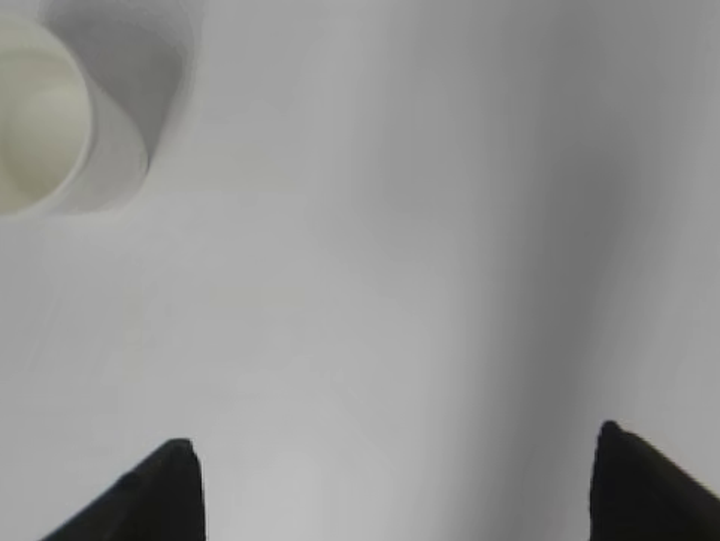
Operator: The cup near column 27, row 138: how far in front of the fingers, along the direction the hand points?
Robot: 242 millimeters
Operator: Which way and how far, horizontally and vertically, to line the fingers up with the cup near column 27, row 138?
Robot: left 160 millimeters; up 15 millimeters
